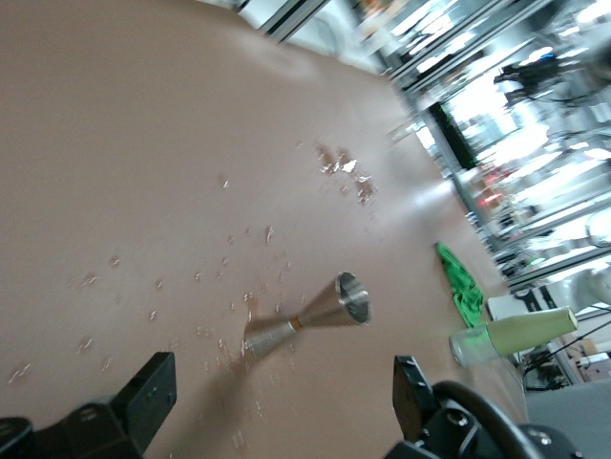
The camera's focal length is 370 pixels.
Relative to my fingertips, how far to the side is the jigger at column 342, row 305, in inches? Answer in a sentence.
The left-right offset of the jigger at column 342, row 305 with respect to the end effector is 1.5in to the right.
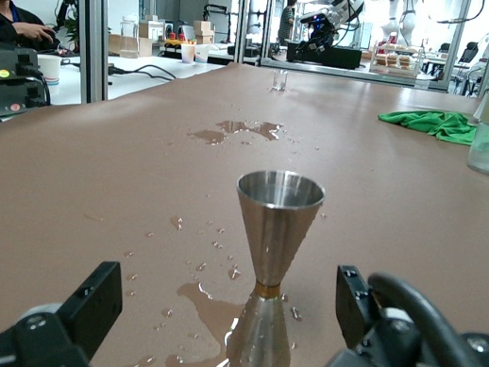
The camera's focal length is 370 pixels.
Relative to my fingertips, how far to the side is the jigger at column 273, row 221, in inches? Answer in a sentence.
The left-right offset of the jigger at column 273, row 221 with respect to the end effector is 0.8in to the right.
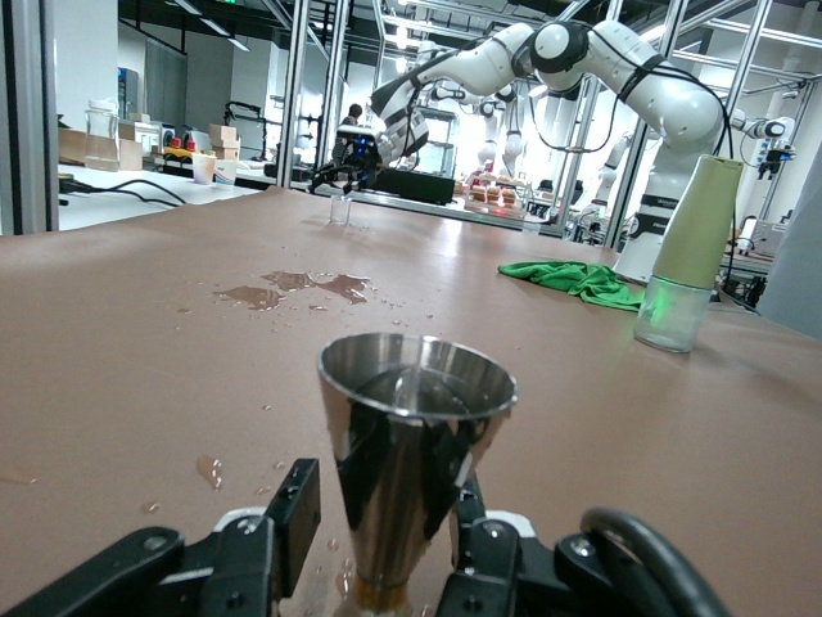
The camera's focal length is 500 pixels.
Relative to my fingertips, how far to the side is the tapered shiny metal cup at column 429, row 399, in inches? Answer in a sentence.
The left-right offset of the tapered shiny metal cup at column 429, row 399 with respect to the end effector is 0.6in to the right.
